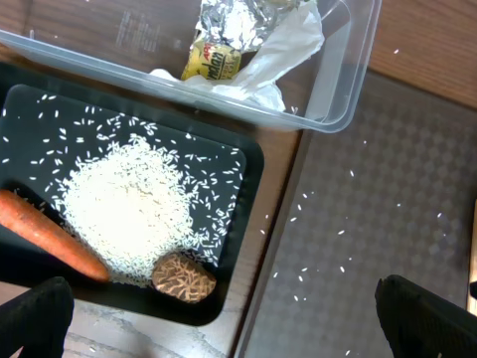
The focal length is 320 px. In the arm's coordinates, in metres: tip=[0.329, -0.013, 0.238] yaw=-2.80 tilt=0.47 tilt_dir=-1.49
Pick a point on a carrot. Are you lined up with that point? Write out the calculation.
Carrot: at (15, 214)
Spot straight below the gripper: (193, 210)
Offset right in the image ~ -0.166 m
Offset up in the image ~ -0.001 m
Image right, in the arm's axes = (cos(yaw), sin(yaw)) = (cos(-2.80), sin(-2.80)) = (-0.942, -0.335)
Image up, in the arm's axes = (-sin(yaw), cos(yaw)) = (0.335, -0.942)
Move = offset right * image right + offset up * image up = -0.166 * (-0.942, -0.335) + (-0.001) * (0.335, -0.942) = (0.156, 0.057) m
Target = tip + move = (0.329, -0.013) + (0.156, 0.057) = (0.485, 0.044) m
Distance to move = sqrt(0.156**2 + 0.057**2) = 0.166 m
Lined up (within 0.02 m)? 0.166 >= 0.02, so no
